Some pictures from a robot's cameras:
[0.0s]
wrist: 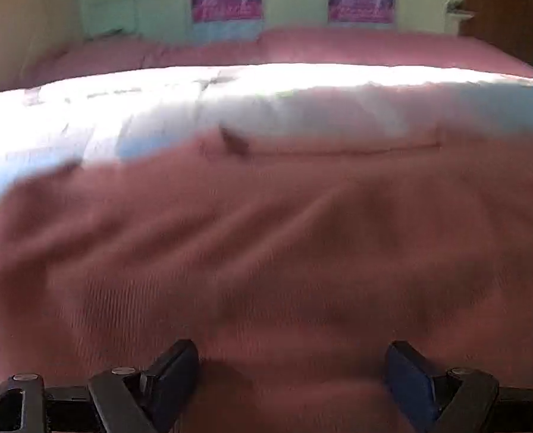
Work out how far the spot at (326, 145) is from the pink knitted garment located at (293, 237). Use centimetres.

13 cm.

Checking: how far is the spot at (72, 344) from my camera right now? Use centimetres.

16 cm.

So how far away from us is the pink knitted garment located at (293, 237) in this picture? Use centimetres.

20 cm.

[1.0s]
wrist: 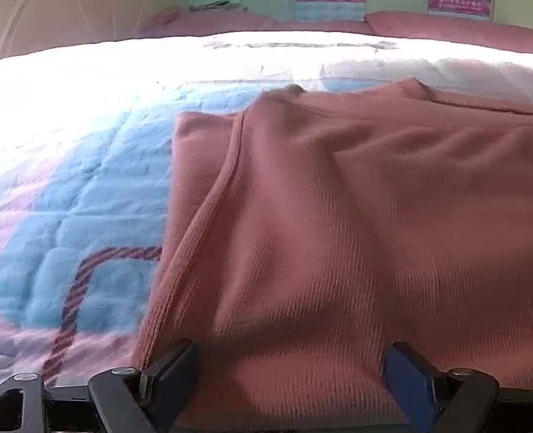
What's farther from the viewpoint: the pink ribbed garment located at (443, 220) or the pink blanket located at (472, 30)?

The pink blanket.

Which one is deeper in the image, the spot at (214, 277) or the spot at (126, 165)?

The spot at (126, 165).

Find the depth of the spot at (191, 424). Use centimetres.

14 cm.

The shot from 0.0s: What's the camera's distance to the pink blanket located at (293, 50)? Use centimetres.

149 cm.

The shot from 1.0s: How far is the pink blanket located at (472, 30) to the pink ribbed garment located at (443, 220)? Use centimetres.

176 cm.

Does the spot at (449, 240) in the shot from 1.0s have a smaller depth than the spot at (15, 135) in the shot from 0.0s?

Yes.

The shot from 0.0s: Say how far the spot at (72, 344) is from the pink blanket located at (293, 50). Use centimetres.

149 cm.

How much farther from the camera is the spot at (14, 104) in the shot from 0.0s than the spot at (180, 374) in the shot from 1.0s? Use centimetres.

32 cm.

